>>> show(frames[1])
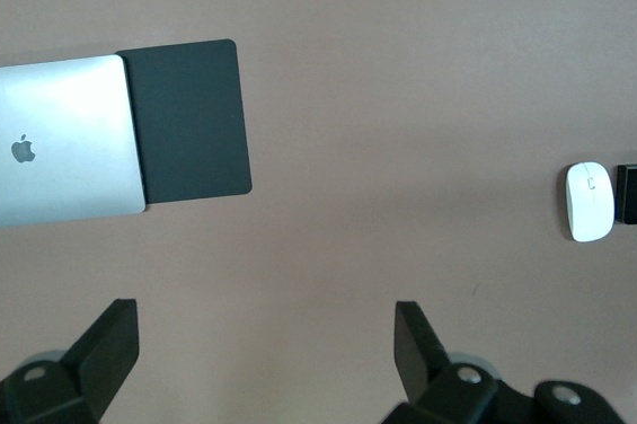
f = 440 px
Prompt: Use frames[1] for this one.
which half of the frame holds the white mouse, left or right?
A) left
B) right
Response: B)

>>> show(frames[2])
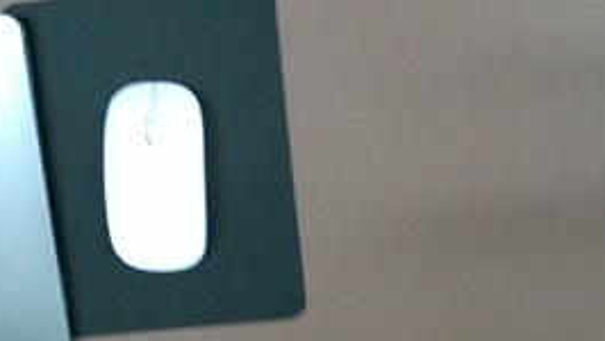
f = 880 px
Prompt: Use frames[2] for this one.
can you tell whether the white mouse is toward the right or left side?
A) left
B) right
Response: A)

